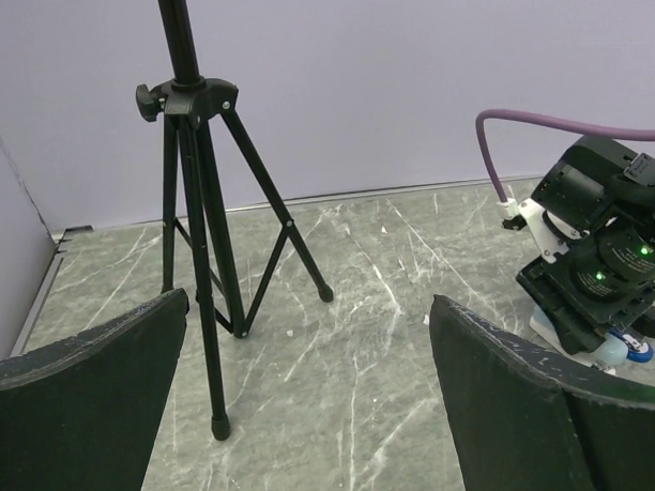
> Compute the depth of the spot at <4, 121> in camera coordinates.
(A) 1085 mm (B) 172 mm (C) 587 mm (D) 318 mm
(C)
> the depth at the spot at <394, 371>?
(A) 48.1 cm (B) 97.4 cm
(A)
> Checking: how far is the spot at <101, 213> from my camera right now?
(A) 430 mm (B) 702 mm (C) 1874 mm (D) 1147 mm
(B)
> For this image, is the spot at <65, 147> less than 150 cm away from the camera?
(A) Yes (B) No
(A)
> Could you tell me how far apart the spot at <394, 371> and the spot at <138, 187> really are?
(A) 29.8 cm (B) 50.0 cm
(B)
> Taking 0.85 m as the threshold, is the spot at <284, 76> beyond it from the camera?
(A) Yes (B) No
(B)
